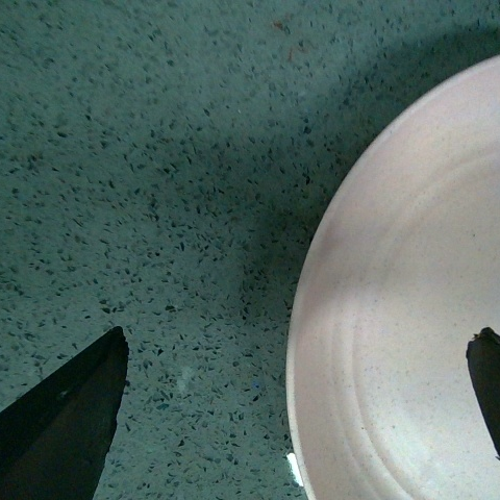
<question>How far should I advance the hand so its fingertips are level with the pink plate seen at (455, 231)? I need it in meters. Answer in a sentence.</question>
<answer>In the gripper's forward direction, the gap from the tips to the pink plate seen at (455, 231) measures 0.071 m.</answer>
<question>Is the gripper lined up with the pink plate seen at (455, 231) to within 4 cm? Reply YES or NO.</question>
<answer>NO</answer>
